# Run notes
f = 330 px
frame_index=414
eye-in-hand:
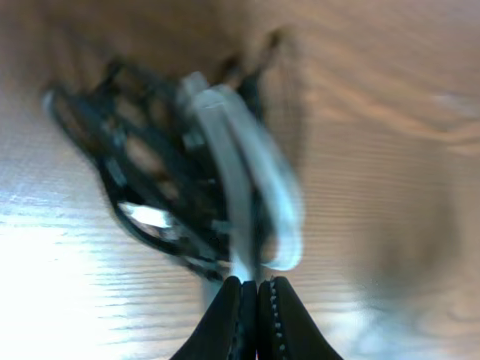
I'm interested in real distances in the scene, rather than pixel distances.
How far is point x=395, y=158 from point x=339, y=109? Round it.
9 centimeters.

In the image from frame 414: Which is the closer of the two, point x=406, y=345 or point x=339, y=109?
Point x=339, y=109.

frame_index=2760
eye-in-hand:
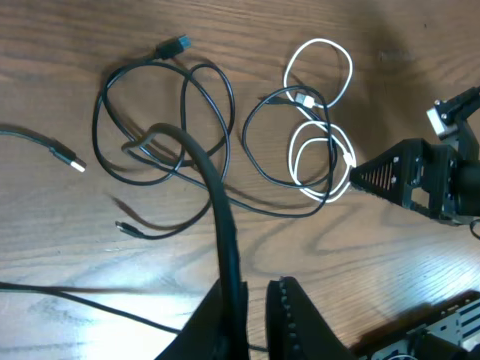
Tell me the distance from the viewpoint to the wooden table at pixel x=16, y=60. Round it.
31 centimeters.

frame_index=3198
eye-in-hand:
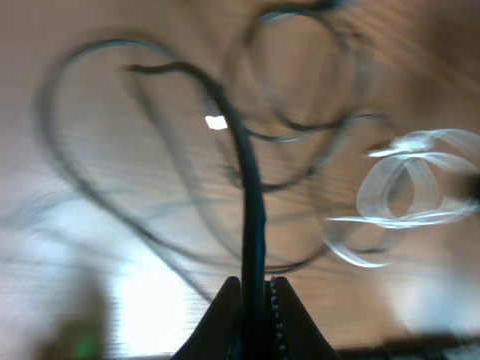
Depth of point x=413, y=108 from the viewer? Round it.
39 centimeters.

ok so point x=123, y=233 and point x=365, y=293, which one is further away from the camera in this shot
Point x=365, y=293.

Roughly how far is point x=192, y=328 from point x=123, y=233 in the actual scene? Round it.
14 centimeters.

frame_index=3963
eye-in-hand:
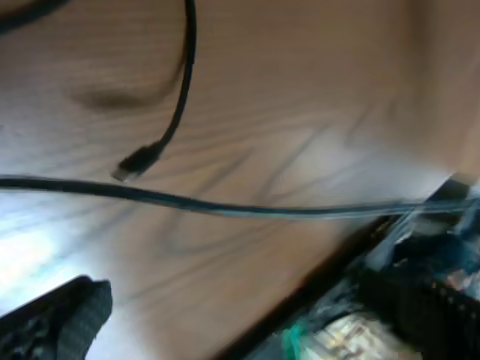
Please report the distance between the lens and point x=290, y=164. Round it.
30 centimeters.

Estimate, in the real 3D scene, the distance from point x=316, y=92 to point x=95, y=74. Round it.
19 centimeters.

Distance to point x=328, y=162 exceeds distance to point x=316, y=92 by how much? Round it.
6 centimeters.

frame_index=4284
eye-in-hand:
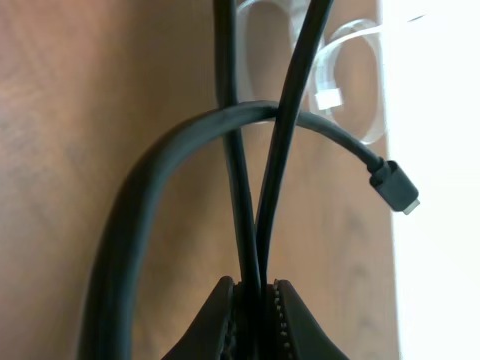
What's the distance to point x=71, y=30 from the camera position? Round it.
17 centimeters.

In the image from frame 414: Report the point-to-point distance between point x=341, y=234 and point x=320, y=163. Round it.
7 centimeters.

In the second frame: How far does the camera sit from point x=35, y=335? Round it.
31 centimeters.

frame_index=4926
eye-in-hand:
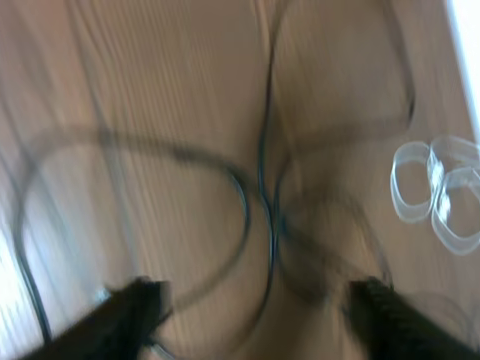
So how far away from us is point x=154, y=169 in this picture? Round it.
33 centimeters.

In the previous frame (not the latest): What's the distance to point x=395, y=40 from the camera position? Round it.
33 centimeters.

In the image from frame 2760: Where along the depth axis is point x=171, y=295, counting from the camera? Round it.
36 centimeters.

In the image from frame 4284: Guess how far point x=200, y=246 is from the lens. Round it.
26 centimeters.

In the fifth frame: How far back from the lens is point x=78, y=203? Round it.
20 centimeters.

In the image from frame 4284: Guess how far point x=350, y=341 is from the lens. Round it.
48 centimeters.

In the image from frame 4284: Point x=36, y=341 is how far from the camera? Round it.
20 centimeters.

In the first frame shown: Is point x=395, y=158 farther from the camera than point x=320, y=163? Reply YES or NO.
YES.

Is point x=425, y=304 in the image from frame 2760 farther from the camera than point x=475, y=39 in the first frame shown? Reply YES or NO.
YES.

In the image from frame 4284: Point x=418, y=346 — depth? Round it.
57 centimeters.

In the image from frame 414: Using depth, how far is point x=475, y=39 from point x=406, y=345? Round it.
34 centimeters.

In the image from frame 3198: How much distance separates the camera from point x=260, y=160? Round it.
34 centimeters.

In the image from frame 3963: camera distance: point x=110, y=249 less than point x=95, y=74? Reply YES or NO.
NO.

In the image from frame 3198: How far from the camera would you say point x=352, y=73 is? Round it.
36 centimeters.

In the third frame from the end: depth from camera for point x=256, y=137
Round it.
25 centimeters.

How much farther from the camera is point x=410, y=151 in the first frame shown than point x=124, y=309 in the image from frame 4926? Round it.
22 centimeters.

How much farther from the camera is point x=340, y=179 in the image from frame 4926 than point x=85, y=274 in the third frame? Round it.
10 centimeters.

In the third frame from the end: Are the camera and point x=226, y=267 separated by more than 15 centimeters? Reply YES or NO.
YES.

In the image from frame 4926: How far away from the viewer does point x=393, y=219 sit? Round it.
44 centimeters.

